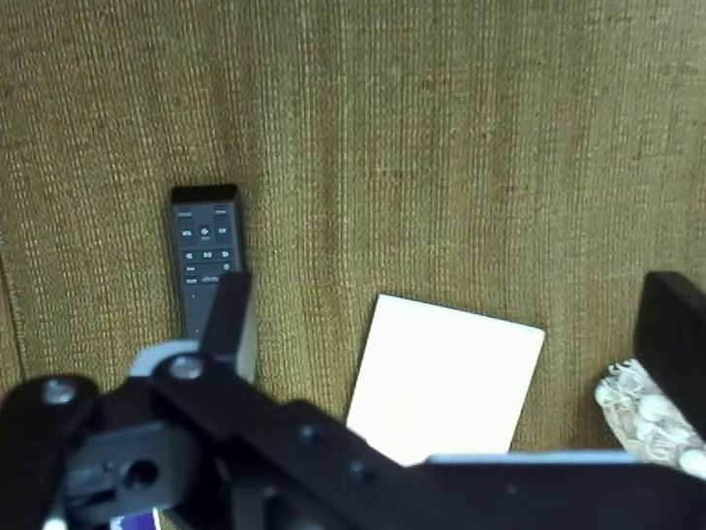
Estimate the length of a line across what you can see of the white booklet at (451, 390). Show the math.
Physical span ≈ 12.6 cm
Endpoints: (359, 368), (521, 408)
Span in the image = √((521 - 359)² + (408 - 368)²) = 167 px
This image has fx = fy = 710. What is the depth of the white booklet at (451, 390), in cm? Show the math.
Distance from the camera = focal length × physical span / span in the image = 710 × 12.6 / 167 = 53.6 cm
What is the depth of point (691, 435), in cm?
46.8
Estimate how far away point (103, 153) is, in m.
0.490
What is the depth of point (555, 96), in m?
0.481
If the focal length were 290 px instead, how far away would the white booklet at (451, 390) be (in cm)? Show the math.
Distance from the camera = focal length × physical span / span in the image = 290 × 12.6 / 167 = 21.9 cm
